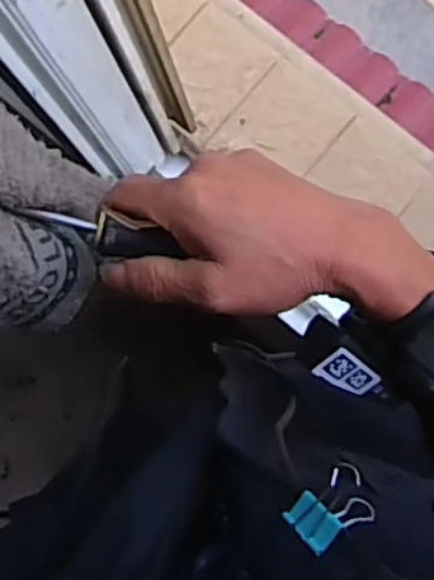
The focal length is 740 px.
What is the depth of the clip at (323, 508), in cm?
31.6
